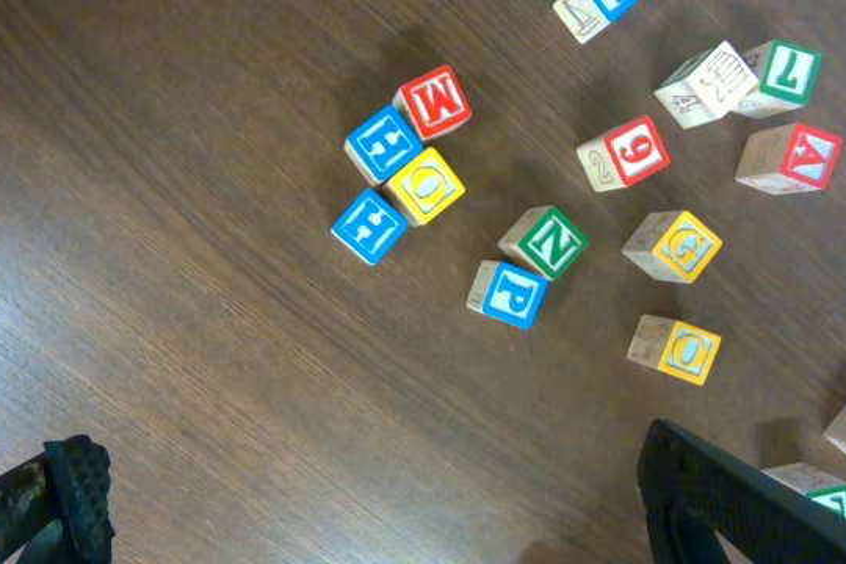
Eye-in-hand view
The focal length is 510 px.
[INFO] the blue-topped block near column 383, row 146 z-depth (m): 0.269
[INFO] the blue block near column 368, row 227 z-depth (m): 0.271
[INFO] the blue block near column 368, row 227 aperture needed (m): 0.029
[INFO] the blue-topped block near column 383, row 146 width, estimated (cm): 3.4
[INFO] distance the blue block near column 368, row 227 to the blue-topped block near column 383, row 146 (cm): 4.4
